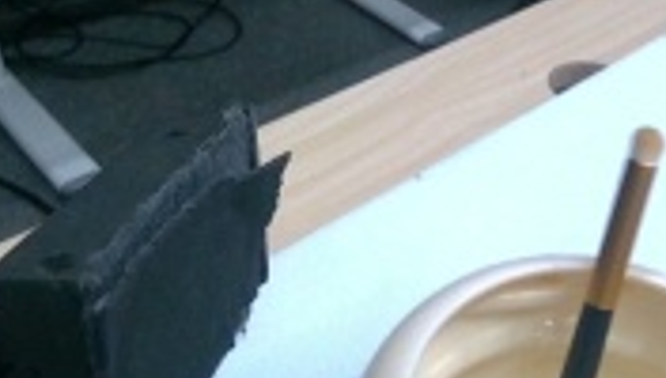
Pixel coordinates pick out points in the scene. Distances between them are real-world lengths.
How much is the distance from the spot at pixel 664,62 to the spot at pixel 160,236? -> 42.3cm.
What's the range from the camera to the spot at pixel 160,236? -> 7.7cm.
Estimate the distance from the camera to the spot at pixel 107,319. -> 7.0cm.
i need the depth for the spot at pixel 191,353 -> 8.5cm.
